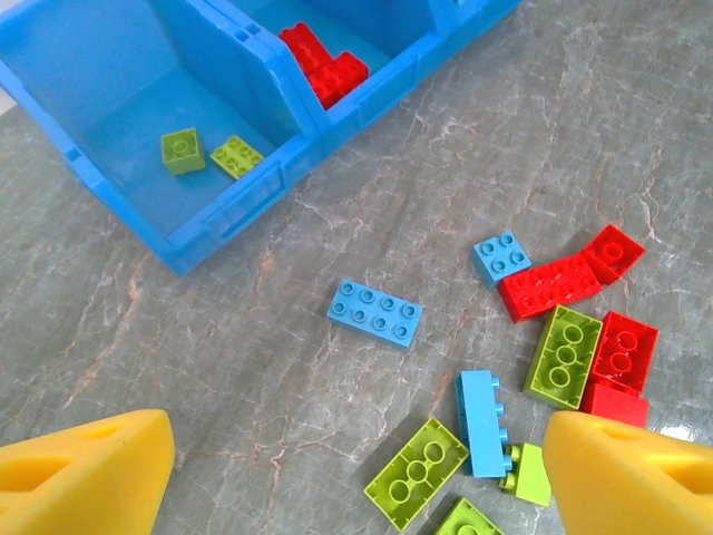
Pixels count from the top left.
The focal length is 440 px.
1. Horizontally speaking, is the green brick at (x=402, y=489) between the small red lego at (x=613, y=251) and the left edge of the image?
Yes
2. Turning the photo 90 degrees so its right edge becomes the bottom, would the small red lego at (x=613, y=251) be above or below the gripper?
Below
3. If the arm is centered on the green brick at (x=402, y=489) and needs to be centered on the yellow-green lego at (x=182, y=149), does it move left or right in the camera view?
Left
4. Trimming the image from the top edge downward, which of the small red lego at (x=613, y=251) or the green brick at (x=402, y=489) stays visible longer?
The green brick
